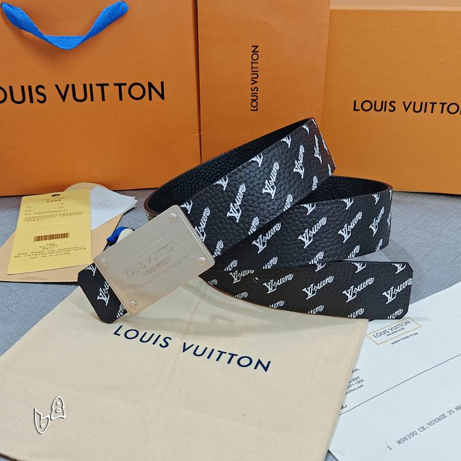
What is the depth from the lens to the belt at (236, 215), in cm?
41.5
